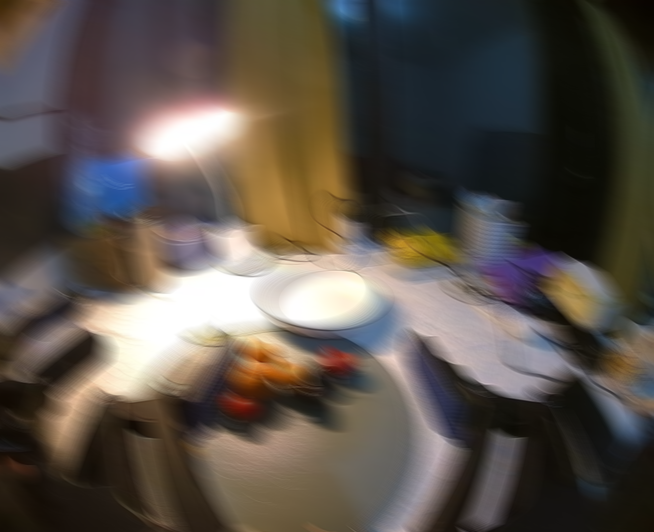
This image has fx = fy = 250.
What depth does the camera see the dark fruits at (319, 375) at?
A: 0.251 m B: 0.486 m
A
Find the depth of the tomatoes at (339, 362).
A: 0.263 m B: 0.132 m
A
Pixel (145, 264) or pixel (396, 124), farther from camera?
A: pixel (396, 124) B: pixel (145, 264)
A
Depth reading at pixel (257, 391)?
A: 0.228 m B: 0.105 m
A
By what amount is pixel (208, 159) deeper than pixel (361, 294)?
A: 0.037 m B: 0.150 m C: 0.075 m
C
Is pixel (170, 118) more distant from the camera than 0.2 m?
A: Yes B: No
A
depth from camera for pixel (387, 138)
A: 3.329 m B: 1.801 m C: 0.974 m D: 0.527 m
D
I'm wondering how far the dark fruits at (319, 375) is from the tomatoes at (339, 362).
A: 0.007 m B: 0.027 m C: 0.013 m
B
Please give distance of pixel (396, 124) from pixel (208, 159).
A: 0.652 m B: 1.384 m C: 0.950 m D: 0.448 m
D
